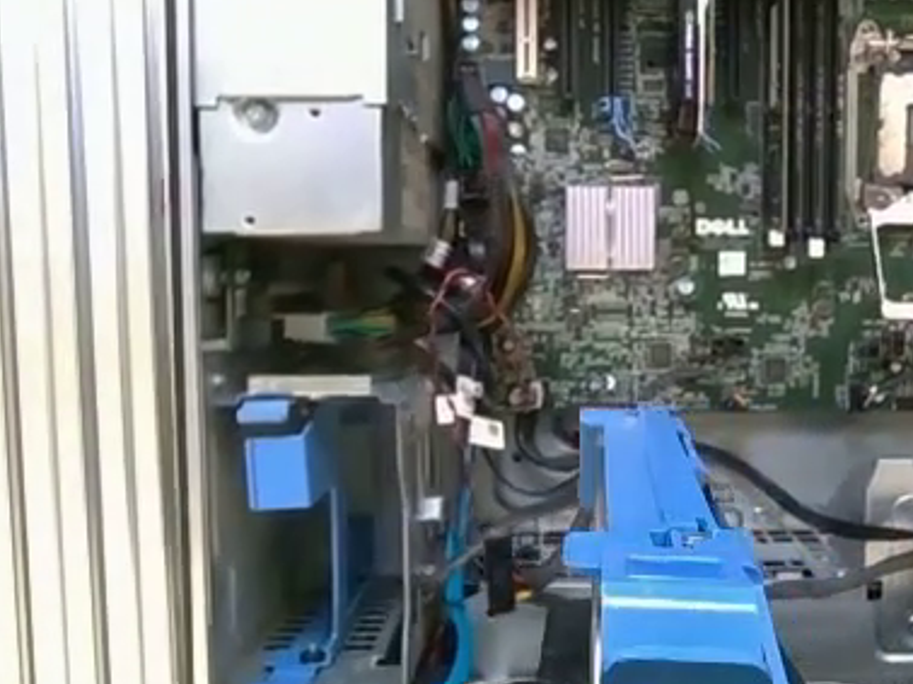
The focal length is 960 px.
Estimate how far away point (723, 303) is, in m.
0.492
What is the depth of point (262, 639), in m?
0.386
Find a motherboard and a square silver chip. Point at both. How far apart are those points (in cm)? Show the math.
Motherboard: at (781, 61), depth ≈ 48.0 cm
Square silver chip: at (609, 218), depth ≈ 48.3 cm
Offset in the image plane ≈ 11.7 cm
Depth offset = 48.3 − 48.0 = 0.3 cm
Distance = √(offset in the image plane² + depth offset²) = √(11.7² + 0.3²) = 11.7 cm
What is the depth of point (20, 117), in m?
0.500
